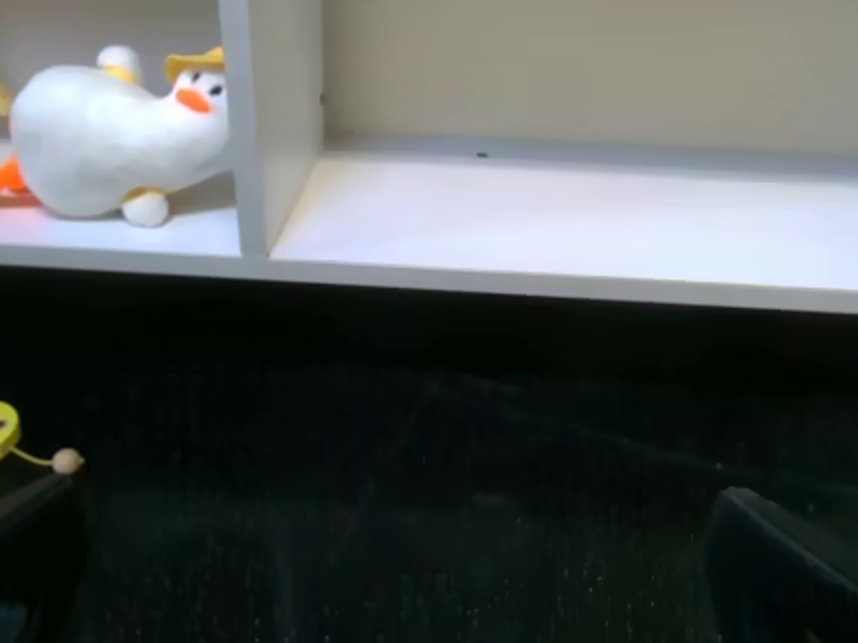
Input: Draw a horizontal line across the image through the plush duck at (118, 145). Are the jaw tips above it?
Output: No.
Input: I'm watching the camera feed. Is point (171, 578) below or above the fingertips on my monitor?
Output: Point (171, 578) appears below the fingertips in the photo.
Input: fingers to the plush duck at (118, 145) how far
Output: About 27.1 cm straight-line.
